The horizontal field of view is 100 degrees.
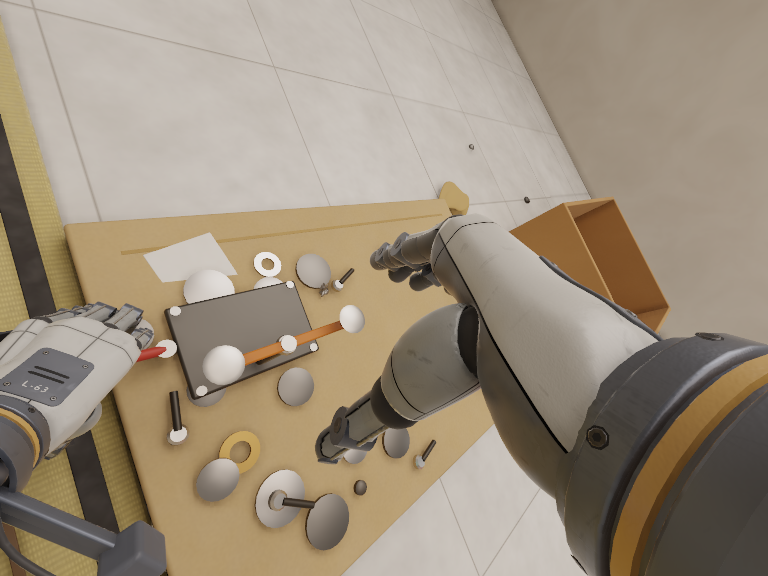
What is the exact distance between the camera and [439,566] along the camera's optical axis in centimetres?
74.5

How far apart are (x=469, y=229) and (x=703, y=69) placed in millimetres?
2809

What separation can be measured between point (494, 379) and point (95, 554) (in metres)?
0.236

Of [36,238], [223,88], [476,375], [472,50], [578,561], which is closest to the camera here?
[578,561]

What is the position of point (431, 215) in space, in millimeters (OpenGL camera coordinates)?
(158, 241, -1074)

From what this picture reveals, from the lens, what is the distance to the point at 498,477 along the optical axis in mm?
943

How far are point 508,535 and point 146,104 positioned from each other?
139.9 cm

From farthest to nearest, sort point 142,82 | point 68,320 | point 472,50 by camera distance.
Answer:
point 472,50, point 142,82, point 68,320

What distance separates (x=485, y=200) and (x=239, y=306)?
119.4 centimetres

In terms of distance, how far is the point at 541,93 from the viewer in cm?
249.0

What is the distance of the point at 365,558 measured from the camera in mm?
658

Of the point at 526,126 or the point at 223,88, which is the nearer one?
the point at 223,88

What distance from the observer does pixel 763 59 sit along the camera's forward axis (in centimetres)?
170.8

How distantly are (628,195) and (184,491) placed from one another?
111.22 inches

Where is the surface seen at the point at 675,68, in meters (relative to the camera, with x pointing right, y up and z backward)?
(1.759, 1.324, -1.947)

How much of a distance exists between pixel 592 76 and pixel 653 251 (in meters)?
1.283

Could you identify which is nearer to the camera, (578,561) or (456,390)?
(578,561)

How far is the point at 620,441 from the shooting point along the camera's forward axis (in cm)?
5.5

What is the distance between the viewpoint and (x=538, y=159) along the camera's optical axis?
2.028 m

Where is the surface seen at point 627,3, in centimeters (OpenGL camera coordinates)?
(153.6, 179.5, -203.6)

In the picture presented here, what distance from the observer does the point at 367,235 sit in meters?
0.877

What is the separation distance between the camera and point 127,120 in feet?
2.196

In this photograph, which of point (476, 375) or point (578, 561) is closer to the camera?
point (578, 561)
